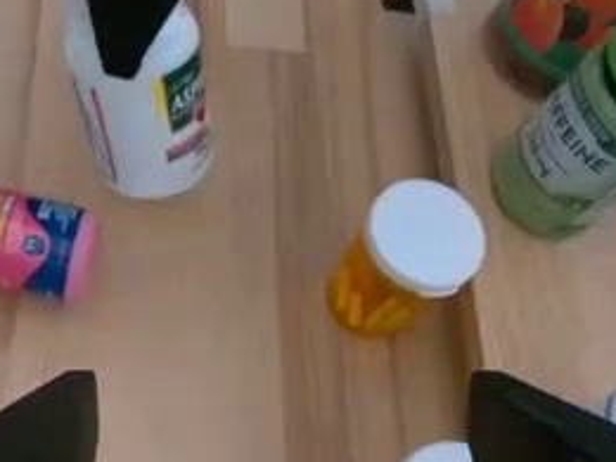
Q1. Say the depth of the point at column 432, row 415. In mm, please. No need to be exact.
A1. 327 mm

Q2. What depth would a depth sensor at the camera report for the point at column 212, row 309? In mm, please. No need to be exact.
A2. 321 mm

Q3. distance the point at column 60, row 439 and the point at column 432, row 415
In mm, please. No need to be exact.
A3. 263 mm

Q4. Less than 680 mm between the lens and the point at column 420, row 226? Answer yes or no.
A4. yes

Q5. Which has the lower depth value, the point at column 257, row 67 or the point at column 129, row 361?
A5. the point at column 129, row 361

